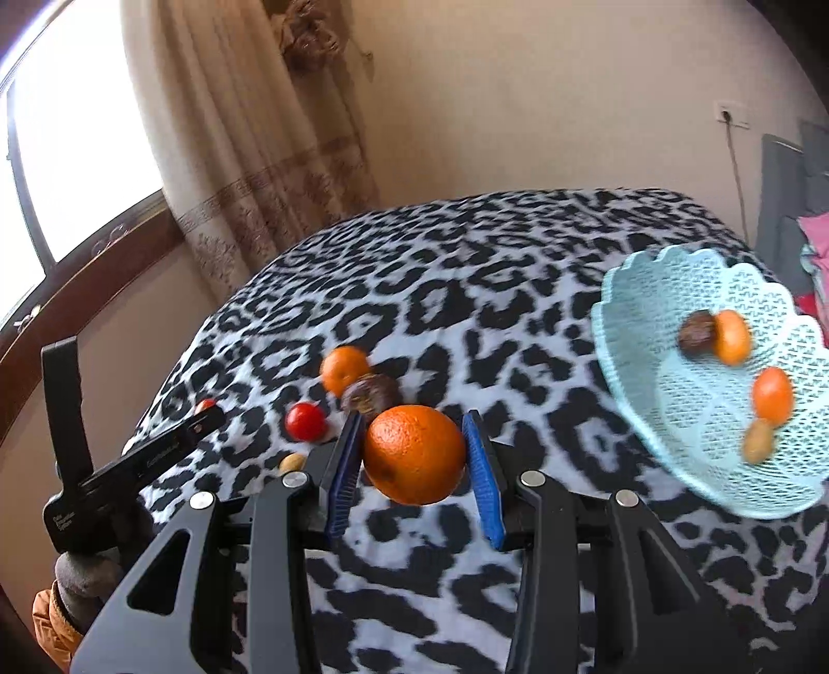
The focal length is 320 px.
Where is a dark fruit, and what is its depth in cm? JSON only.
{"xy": [372, 394], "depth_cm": 20.8}
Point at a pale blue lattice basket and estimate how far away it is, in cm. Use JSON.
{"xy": [677, 389], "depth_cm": 15.8}
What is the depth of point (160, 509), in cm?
18.8
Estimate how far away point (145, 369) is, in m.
0.587
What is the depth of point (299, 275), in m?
0.439
